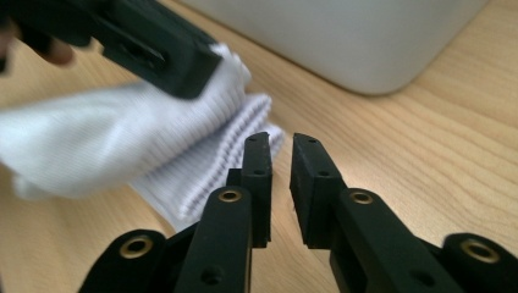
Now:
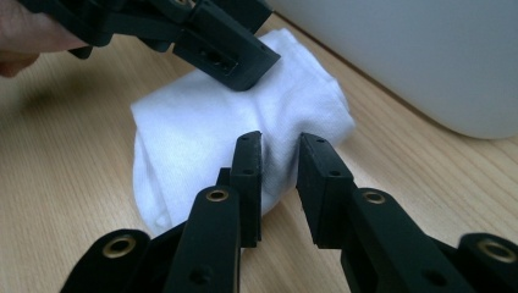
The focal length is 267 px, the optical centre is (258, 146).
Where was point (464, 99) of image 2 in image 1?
[353, 64]
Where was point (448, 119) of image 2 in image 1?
[350, 83]
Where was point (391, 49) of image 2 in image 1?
[297, 36]
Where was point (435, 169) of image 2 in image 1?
[346, 123]
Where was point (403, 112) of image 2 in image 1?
[321, 85]
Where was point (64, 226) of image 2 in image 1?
[54, 212]
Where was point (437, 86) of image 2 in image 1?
[333, 57]
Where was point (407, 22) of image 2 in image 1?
[299, 13]
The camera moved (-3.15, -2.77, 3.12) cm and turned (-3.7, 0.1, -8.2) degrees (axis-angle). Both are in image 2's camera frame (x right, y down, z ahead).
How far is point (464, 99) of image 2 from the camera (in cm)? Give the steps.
Same point in image 1: (353, 64)
Lens distortion: small
Corrected for the turn = (353, 64) rotated by (3.7, -0.1, 8.2) degrees = (367, 60)
Parallax in x = 367 - 464 = -97 px
Pixels from centre = 367 - 258 = 109 px
Depth = (focal length · move right - pixels from centre · move ahead) / parallax = (267 · (-3.15) - 109 · 3.12) / (-97) = (-841.05 - 340.08) / (-97) = -1181.13 / (-97) = 12.2 cm
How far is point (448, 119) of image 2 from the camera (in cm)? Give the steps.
Same point in image 1: (350, 83)
Lens distortion: small
Corrected for the turn = (350, 83) rotated by (3.7, -0.1, 8.2) degrees = (360, 79)
Parallax in x = 360 - 448 = -88 px
Pixels from centre = 360 - 258 = 102 px
Depth = (focal length · move right - pixels from centre · move ahead) / parallax = (267 · (-3.15) - 102 · 3.12) / (-88) = (-841.05 - 318.24) / (-88) = -1159.29 / (-88) = 13.2 cm
